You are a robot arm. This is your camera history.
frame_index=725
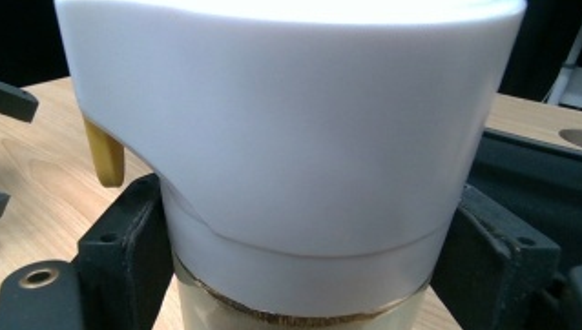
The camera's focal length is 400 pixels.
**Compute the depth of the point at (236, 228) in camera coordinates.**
about 6.0 cm

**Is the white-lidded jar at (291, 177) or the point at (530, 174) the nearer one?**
the white-lidded jar at (291, 177)

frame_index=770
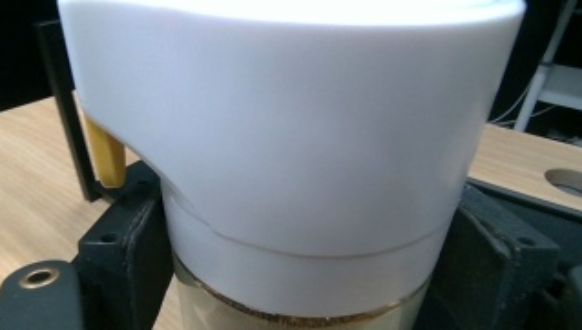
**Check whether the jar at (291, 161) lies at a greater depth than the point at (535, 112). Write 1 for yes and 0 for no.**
0

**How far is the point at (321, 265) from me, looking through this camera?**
about 6.3 cm

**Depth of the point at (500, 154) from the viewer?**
about 42.6 cm

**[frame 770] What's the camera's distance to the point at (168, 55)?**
about 5.0 cm

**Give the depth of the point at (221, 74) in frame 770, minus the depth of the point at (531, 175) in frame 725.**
-24.5 cm

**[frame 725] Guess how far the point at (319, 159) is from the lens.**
about 5.2 cm

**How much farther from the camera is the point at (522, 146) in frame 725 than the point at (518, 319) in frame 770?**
26.1 cm

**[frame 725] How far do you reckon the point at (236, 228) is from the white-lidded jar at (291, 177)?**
about 1.3 cm

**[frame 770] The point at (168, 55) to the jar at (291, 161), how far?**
about 2.1 cm

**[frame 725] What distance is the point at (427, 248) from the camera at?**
about 7.2 cm

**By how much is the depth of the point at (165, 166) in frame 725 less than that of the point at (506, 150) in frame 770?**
37.2 cm

